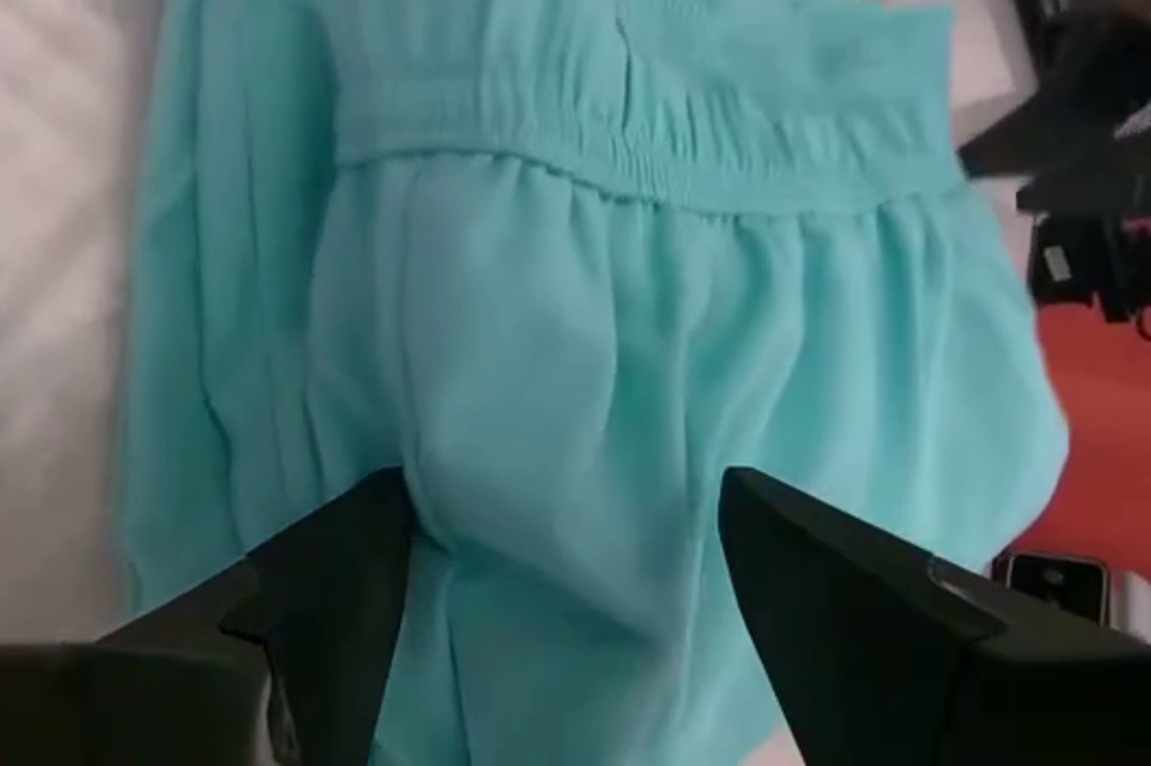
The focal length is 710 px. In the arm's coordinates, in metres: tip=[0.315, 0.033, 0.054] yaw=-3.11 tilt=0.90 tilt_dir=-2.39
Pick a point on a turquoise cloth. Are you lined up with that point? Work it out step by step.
Turquoise cloth: at (568, 257)
Where the gripper would land if it went straight down: (565, 504)
Error right in the image ≈ 0.000 m
Error up in the image ≈ 0.040 m
Image right, in the arm's axes = (cos(yaw), sin(yaw)) = (cos(-3.11), sin(-3.11)) = (-1.000, -0.032)
Image up, in the arm's axes = (-sin(yaw), cos(yaw)) = (0.032, -1.000)
Move = error right × image right + error up × image up = 0.000 × (-1.000, -0.032) + 0.040 × (0.032, -1.000) = (0.001, -0.040) m
Goal = tip + move = (0.315, 0.033) + (0.001, -0.040) = (0.316, -0.007) m
Distance to move = √(0.001² + (-0.040)²) = 0.040 m
Lined up (within 0.02 m)? 0.040 ≥ 0.02, so no
